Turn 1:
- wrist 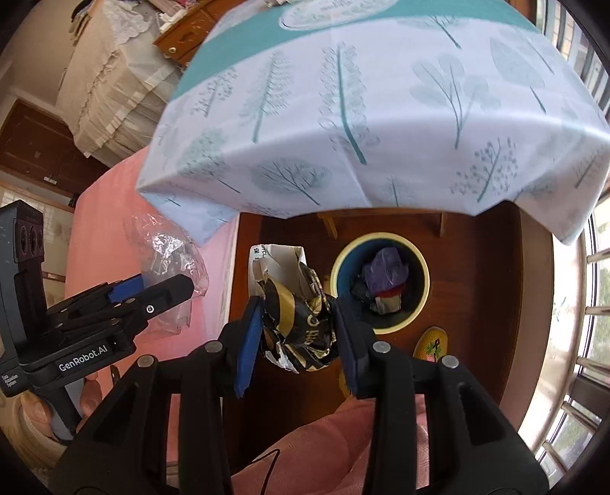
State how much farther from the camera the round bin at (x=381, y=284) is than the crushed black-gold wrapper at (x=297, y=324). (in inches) roughly 20.2 inches
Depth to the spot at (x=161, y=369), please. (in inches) roughly 2.4 inches
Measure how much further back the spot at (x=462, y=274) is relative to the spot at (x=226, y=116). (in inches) roughly 15.6 inches
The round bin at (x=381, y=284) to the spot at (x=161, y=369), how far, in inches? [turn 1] roughly 24.8 inches
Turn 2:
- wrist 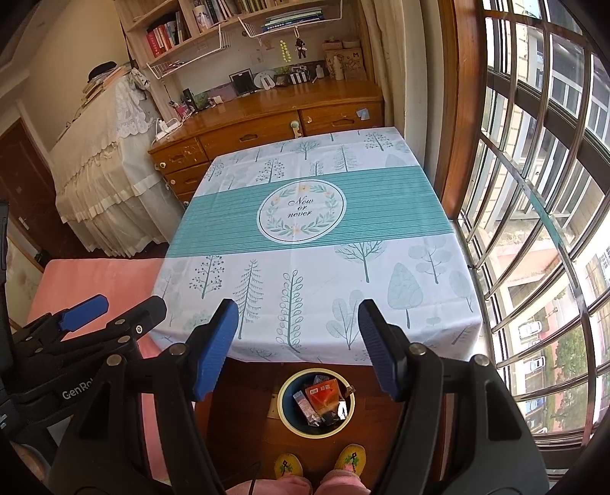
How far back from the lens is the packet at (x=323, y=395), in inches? roughly 25.0 inches
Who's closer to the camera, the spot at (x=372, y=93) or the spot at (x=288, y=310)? the spot at (x=288, y=310)
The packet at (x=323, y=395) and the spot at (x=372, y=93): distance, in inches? roughly 44.3 inches
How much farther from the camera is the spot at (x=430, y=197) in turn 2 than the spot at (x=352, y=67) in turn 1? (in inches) 11.1 inches
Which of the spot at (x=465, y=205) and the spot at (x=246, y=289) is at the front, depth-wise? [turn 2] the spot at (x=246, y=289)
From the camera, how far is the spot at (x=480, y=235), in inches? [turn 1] roughly 24.9 inches
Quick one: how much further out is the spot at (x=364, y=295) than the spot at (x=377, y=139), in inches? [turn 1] roughly 20.4 inches
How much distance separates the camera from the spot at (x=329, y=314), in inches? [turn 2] roughly 14.2 inches
